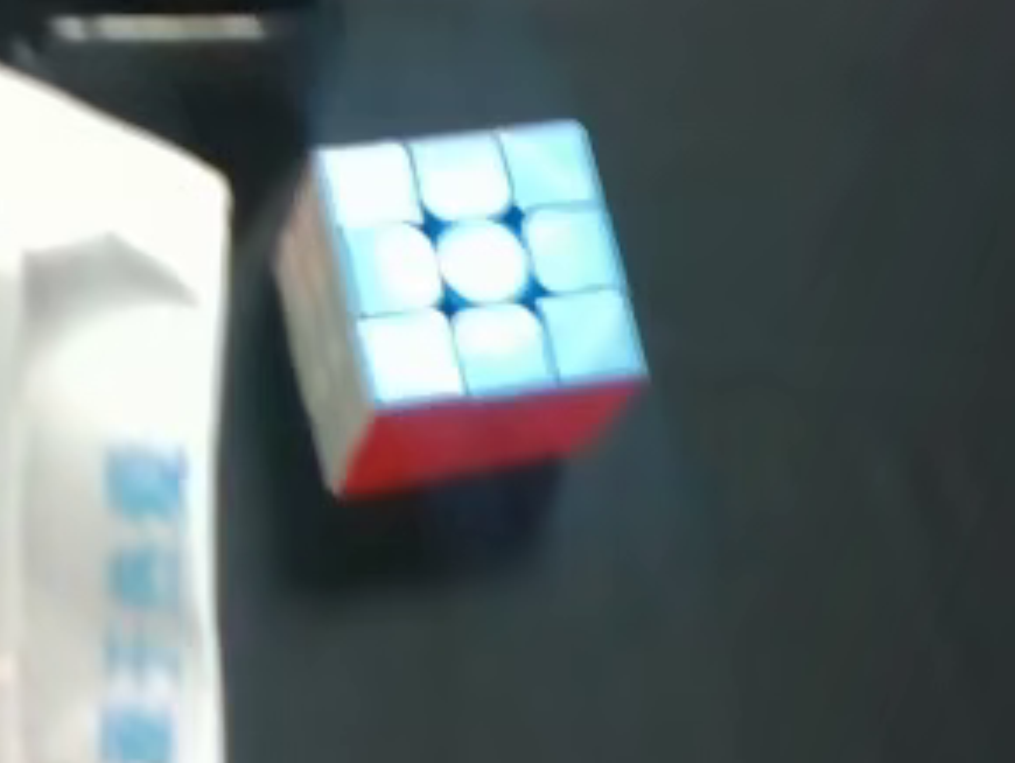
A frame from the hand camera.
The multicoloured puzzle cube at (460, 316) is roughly 7.2 centimetres across.
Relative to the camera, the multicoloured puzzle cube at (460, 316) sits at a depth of 41.3 centimetres.
